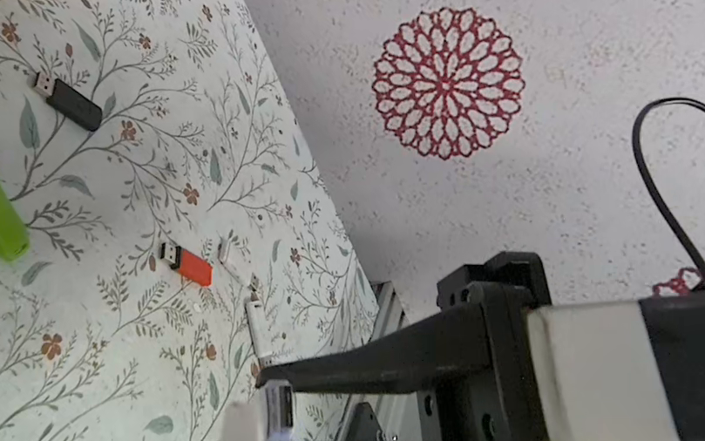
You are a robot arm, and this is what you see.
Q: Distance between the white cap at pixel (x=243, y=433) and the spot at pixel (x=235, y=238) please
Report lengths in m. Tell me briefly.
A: Straight line: 0.430 m.
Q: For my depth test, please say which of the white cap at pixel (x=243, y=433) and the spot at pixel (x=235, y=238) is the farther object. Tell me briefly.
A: I'd go with the spot at pixel (x=235, y=238).
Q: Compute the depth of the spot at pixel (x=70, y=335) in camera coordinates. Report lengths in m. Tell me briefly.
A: That's 0.329 m.
